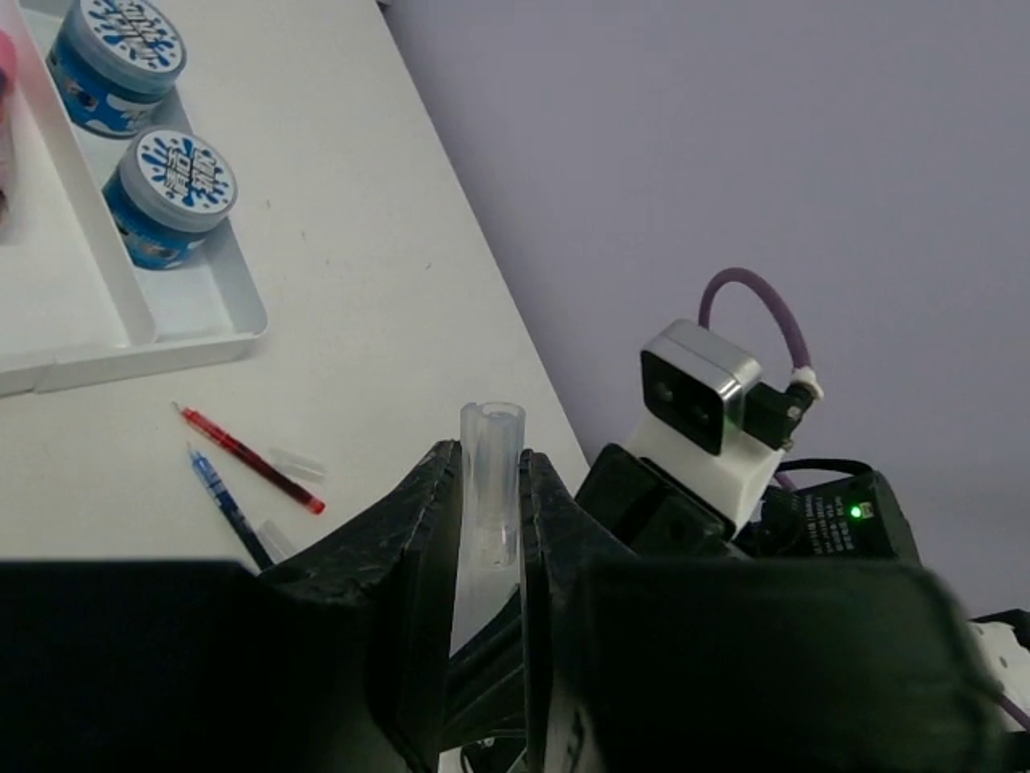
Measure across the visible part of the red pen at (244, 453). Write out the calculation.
Actual span ≈ 12.2 cm
Opposite edges: (173, 403), (322, 509)
Apparent span = √((322 − 173)² + (509 − 403)²) = 183 px
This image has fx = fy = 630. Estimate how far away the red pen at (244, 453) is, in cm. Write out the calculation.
Depth = focal length × actual span ÷ apparent span = 630 × 12.2 ÷ 183 = 42.0 cm
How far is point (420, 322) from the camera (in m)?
0.613
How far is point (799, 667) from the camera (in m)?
0.031
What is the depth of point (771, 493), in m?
0.302
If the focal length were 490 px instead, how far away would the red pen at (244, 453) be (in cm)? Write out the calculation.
Depth = focal length × actual span ÷ apparent span = 490 × 12.2 ÷ 183 = 32.7 cm
